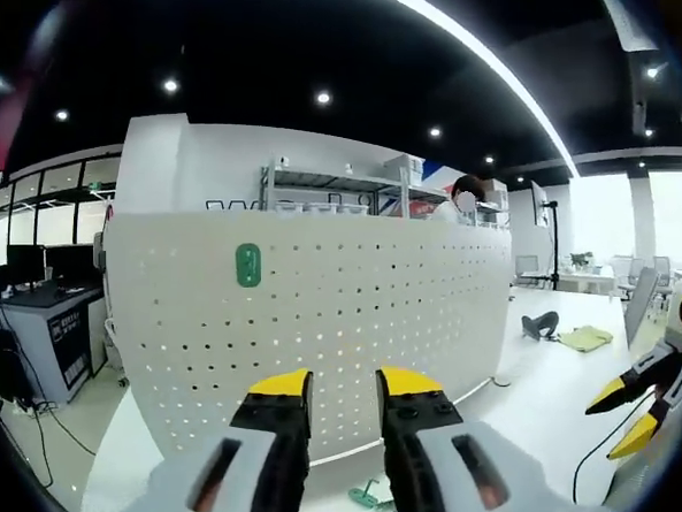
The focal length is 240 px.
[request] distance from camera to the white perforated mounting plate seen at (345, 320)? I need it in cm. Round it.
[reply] approx. 29cm
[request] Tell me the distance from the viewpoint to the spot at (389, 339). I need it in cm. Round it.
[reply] approx. 32cm
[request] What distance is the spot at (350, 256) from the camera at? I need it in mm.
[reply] approx. 287mm
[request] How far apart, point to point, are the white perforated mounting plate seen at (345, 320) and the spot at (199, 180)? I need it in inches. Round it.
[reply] approx. 105in
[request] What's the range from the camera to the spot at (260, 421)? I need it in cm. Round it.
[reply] approx. 6cm
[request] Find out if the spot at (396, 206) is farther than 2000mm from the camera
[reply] yes
